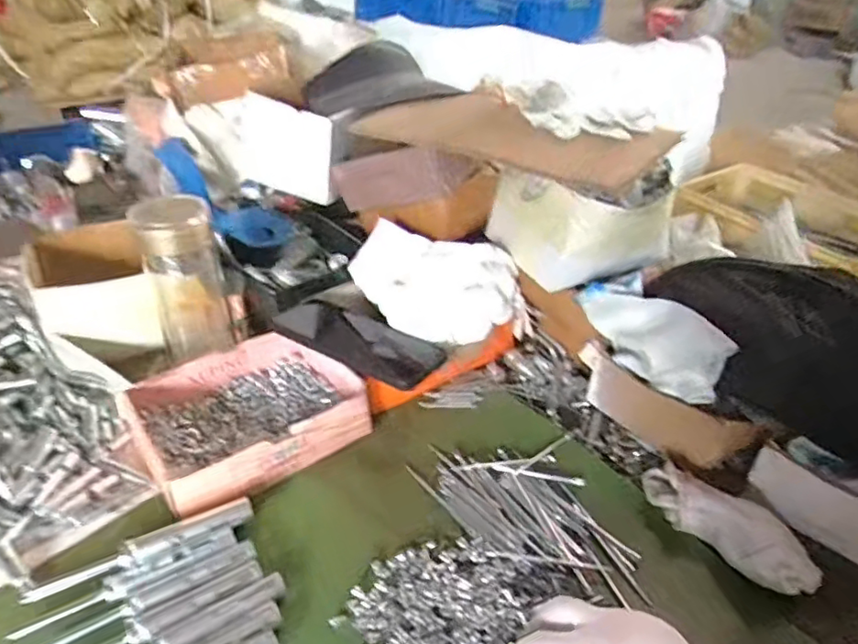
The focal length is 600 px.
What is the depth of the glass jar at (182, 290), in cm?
56.8
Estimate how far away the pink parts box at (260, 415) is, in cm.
54.0
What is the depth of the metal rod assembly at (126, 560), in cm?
43.0
